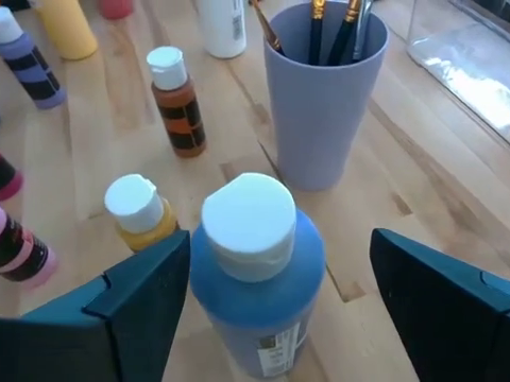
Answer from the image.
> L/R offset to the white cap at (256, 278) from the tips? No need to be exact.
left 10 millimeters
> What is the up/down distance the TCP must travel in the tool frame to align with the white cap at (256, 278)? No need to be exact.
down 2 millimeters
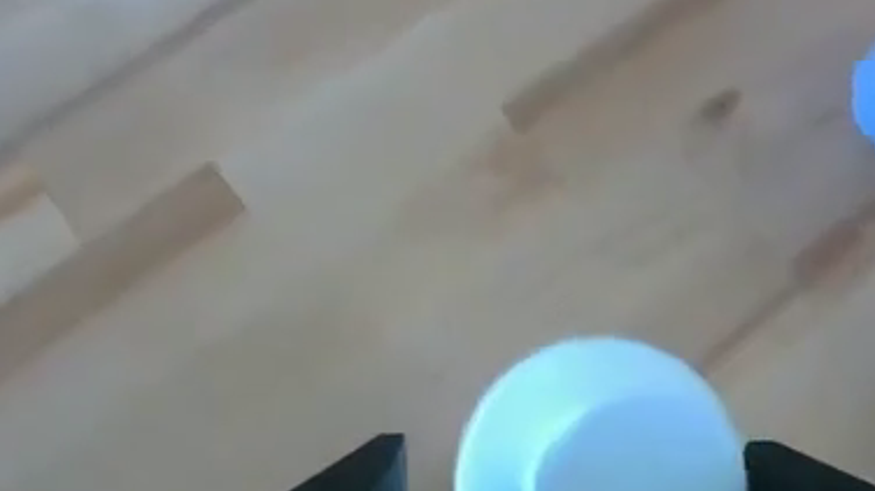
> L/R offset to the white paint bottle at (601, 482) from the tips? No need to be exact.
right 2 millimeters
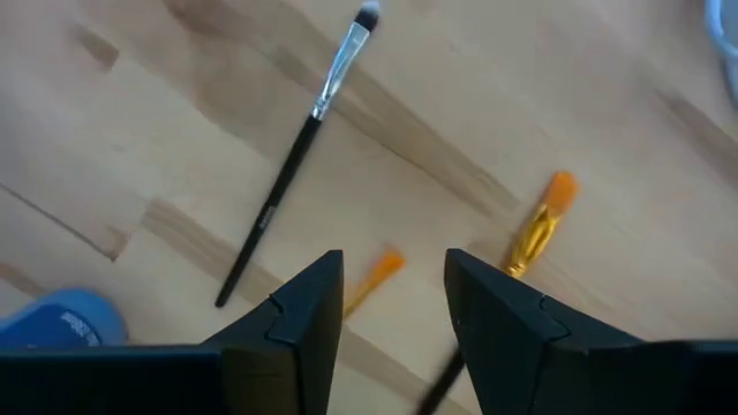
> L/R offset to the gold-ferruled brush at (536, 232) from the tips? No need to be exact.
right 68 millimeters
